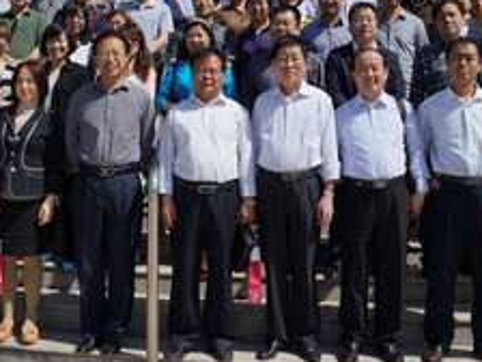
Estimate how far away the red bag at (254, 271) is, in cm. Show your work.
Edge pixels: (255, 244), (255, 304)
True size ≈ 33.1 cm
Size in the image = 304 - 244 = 60 px
Focal length ≈ 680 px
Depth = focal length * true size / size in the image = 680 * 33.1 / 60 = 375.1 cm
